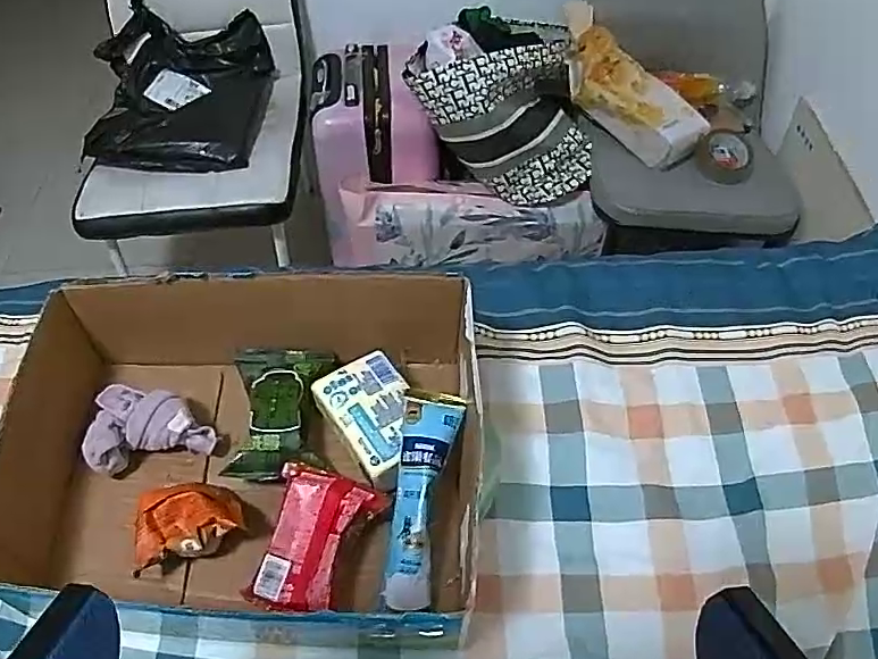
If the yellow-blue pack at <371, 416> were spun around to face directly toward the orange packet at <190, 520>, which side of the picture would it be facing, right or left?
left
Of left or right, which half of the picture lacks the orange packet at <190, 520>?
right
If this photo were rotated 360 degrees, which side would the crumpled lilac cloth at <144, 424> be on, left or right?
left
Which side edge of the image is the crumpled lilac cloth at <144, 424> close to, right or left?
left
